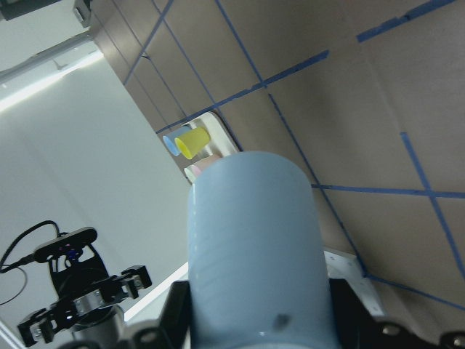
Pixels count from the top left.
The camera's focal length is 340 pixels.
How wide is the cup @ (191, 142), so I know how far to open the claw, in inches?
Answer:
Something like 2.6 in.
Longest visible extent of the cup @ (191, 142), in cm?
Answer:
Probably 9.9 cm.
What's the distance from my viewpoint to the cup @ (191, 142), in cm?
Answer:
Roughly 98.3 cm from the viewpoint.
